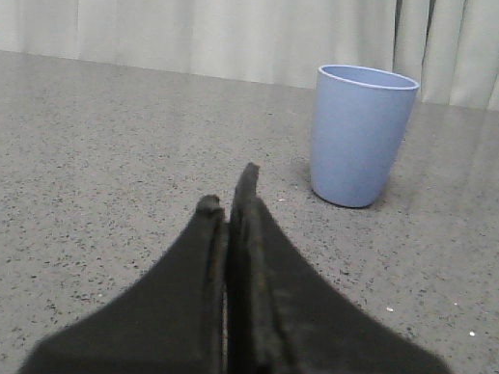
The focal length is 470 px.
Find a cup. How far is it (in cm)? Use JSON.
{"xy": [363, 104], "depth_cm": 34.8}
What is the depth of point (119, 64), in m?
0.784
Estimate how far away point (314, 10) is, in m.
0.763
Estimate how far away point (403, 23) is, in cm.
77.4
